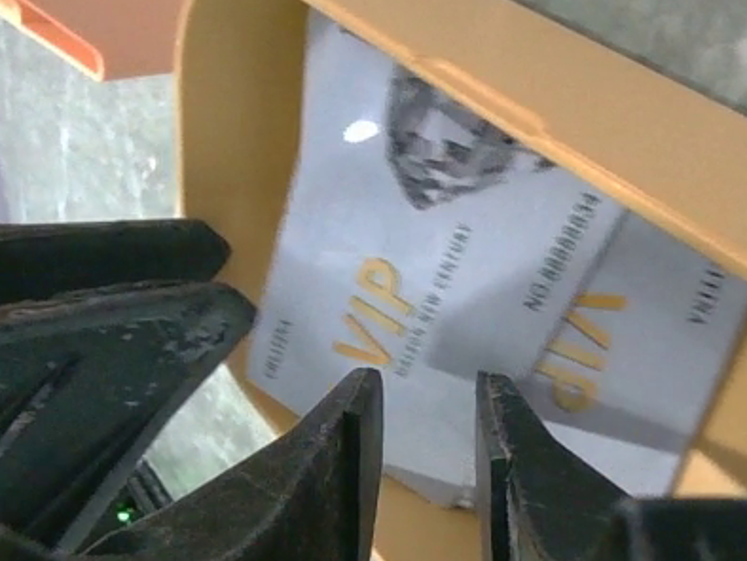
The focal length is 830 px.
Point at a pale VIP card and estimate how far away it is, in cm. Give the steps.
Pixel: (620, 383)
Opposite edges: (567, 313), (709, 400)
Apparent span = √((709 − 567)² + (400 − 313)²) = 167 px
True span ≈ 2.7 cm
Depth = focal length × true span ÷ apparent span = 830 × 2.7 ÷ 167 = 13.4 cm
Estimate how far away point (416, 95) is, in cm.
14.4
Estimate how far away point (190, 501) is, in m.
0.088
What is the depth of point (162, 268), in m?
0.192
